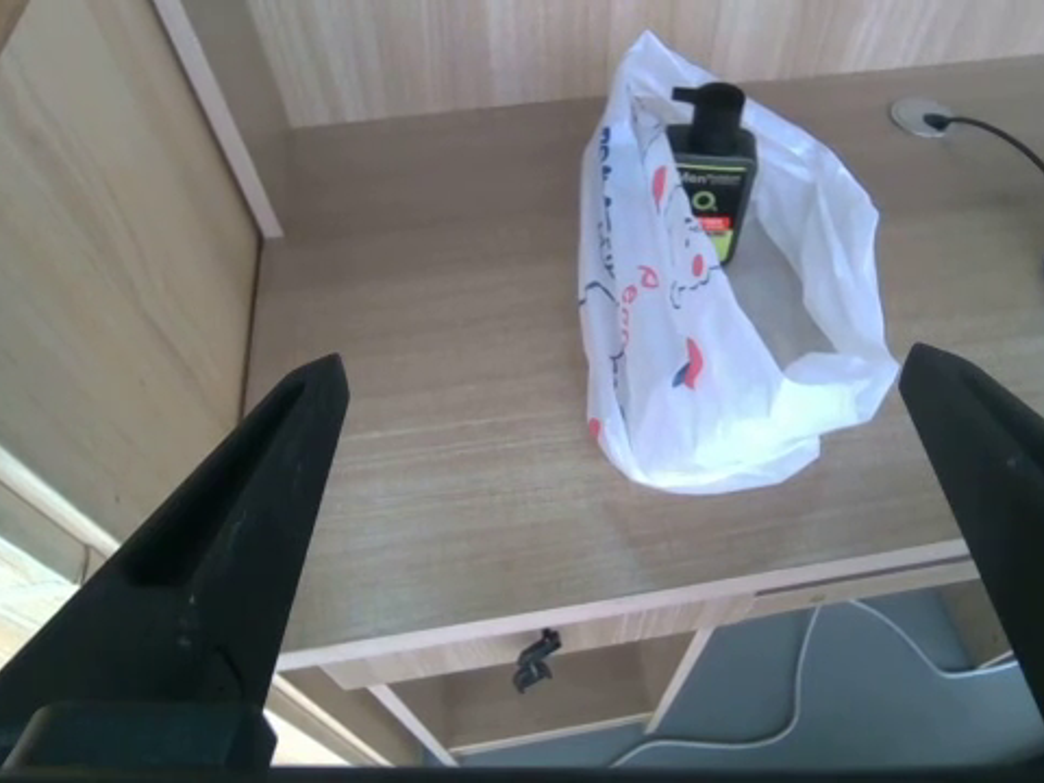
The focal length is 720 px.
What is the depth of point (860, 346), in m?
0.416
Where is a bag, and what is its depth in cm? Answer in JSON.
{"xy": [729, 305], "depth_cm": 33.6}
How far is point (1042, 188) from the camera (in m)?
0.577
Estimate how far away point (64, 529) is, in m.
0.279
